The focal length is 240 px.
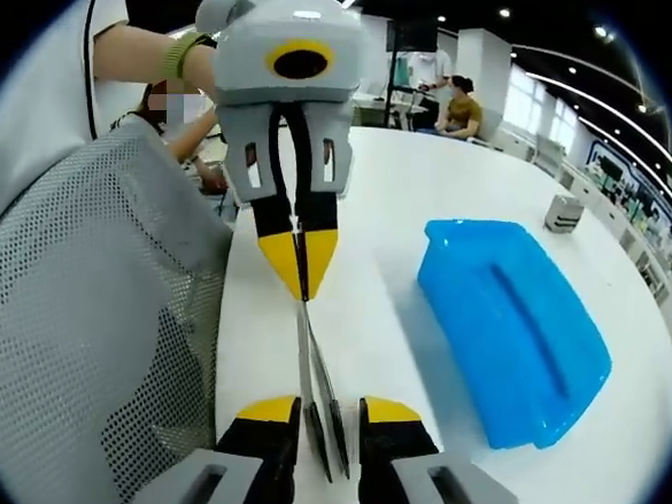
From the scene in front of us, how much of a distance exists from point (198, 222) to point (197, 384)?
145mm

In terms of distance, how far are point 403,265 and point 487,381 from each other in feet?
0.406

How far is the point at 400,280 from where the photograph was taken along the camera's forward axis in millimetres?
196

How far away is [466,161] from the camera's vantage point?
51.4cm

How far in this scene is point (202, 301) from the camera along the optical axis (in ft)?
0.606

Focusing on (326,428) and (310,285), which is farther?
(310,285)

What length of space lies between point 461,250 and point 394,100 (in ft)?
7.187

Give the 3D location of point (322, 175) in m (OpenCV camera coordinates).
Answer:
(-0.008, -0.045, 0.137)

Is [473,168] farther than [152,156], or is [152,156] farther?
[473,168]

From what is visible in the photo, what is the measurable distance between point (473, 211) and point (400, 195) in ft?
0.368

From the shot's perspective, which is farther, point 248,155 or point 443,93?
point 443,93

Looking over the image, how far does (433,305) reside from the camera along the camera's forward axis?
173 mm

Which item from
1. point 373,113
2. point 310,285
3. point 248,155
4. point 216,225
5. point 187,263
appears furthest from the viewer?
point 373,113

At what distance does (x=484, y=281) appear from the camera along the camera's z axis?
196 mm

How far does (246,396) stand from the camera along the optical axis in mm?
118

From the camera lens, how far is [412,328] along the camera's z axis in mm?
161

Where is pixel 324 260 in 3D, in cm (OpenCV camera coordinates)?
(-0.7, 0.5, 15.0)

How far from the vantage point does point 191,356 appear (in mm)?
152

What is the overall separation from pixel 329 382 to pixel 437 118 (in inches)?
95.73

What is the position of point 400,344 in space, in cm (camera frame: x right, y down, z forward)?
(4.4, 6.2, 15.1)

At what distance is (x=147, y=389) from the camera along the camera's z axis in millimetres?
107

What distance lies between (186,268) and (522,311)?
0.303 metres

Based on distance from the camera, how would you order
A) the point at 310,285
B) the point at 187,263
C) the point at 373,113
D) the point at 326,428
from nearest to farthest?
the point at 326,428 < the point at 310,285 < the point at 187,263 < the point at 373,113
